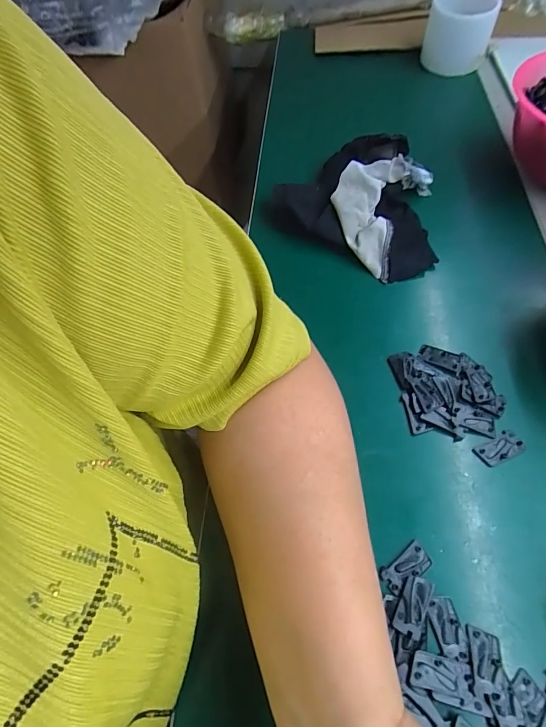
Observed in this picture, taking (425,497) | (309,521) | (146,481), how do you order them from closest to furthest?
(146,481) → (309,521) → (425,497)

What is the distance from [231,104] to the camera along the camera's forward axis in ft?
2.914

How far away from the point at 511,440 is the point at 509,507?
4.9cm

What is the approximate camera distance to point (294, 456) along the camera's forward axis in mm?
216

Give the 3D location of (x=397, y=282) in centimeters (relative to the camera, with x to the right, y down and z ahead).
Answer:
(11.8, -7.6, 38.1)

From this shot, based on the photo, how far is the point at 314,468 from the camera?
8.48 inches

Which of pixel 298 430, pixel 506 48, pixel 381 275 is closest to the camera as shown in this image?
pixel 298 430

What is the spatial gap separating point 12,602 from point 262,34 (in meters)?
0.855

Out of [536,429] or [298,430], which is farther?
[536,429]

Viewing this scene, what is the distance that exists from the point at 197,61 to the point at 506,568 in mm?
819

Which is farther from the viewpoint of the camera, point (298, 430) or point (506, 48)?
point (506, 48)

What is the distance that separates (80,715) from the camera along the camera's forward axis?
138 mm

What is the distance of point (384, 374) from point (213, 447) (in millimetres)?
162

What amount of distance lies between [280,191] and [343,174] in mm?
71

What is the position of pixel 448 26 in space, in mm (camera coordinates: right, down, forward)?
(224, -431, 514)

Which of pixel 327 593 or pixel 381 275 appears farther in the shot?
pixel 381 275

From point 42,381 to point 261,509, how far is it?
125 millimetres

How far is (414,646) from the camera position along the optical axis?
0.234 metres

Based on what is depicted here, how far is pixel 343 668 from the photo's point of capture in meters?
0.167

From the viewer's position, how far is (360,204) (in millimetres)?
392

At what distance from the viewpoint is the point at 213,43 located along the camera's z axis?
2.777ft

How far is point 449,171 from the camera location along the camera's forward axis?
19.58 inches

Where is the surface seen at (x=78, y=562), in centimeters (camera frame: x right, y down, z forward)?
(-6.4, 6.6, 13.4)
